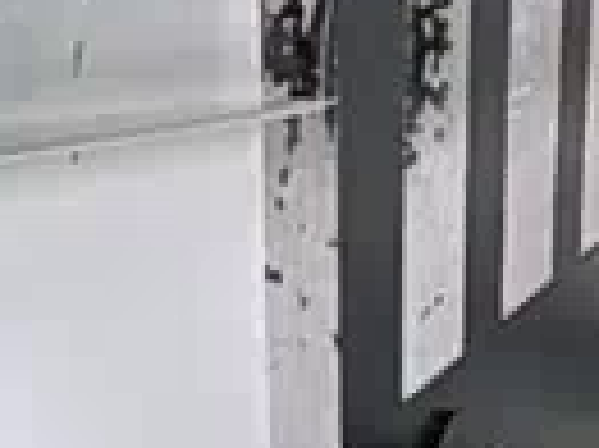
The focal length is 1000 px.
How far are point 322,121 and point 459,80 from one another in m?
0.725

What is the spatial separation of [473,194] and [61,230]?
2.503 m

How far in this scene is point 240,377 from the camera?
1.960 ft

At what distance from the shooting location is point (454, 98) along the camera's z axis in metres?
2.712

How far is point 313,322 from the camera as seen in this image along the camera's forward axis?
2183 millimetres

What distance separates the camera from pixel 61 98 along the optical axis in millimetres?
473

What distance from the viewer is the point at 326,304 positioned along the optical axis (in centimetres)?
222.6

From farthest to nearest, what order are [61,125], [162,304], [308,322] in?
[308,322] → [162,304] → [61,125]

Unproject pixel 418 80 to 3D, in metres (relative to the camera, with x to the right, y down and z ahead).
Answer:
(0.299, -0.361, 2.490)

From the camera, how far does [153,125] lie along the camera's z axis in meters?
0.502

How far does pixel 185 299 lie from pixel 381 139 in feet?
6.072

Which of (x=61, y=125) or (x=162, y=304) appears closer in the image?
(x=61, y=125)

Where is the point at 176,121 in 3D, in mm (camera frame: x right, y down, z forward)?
(-56, -50, 513)

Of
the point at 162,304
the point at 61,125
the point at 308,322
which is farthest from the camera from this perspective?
the point at 308,322

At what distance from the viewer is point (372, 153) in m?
2.327

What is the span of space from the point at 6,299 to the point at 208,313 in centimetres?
13.7

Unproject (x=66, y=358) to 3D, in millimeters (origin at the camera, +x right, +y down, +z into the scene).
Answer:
(-98, 60, 481)

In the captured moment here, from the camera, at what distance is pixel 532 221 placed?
134.14 inches

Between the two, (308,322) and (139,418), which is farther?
(308,322)

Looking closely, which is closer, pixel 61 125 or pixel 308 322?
pixel 61 125

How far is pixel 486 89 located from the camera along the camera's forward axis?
2903 mm

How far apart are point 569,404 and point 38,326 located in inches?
153.38

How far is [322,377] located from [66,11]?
1.819 meters
